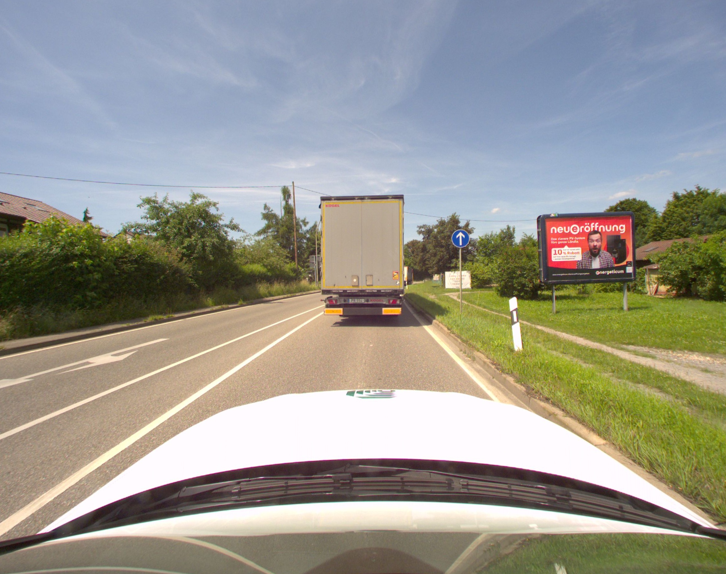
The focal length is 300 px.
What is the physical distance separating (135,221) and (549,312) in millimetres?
21035

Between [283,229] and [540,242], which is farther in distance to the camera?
[283,229]

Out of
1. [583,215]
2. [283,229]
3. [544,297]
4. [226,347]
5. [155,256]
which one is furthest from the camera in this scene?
[283,229]

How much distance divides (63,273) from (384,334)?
32.5 feet

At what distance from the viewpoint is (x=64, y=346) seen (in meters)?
7.09

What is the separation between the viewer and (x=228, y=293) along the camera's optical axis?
697 inches

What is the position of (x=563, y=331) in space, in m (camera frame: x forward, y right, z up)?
(9.39, 6.25, -1.38)

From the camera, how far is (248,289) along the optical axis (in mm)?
20430

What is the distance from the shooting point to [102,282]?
1049 centimetres

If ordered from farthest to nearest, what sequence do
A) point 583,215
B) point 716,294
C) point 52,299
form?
point 716,294 → point 583,215 → point 52,299

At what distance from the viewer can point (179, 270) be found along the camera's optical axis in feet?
46.9

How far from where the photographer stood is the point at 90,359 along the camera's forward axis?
5994 millimetres

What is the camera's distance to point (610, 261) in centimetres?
1212

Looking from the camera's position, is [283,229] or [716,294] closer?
[716,294]

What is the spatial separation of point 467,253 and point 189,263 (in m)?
30.1

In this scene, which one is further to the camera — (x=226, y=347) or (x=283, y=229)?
(x=283, y=229)

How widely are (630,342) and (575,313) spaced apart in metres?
4.34

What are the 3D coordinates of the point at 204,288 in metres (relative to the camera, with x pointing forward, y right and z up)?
(17.00, -8.88, -0.08)

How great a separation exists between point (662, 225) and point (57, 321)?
2255 inches

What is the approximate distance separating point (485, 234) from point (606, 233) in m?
55.8

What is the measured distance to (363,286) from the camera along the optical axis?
9170mm

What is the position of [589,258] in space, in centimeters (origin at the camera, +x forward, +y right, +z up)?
(1213, 923, 113)

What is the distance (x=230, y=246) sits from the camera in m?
17.2
